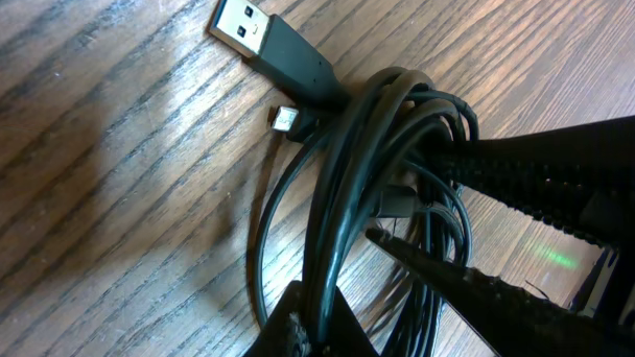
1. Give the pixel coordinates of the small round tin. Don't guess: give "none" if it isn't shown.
none
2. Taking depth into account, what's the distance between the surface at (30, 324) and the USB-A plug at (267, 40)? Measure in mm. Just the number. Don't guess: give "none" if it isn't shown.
93
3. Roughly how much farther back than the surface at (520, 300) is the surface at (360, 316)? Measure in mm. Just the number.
70
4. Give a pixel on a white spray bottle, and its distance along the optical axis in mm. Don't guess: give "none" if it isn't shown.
none
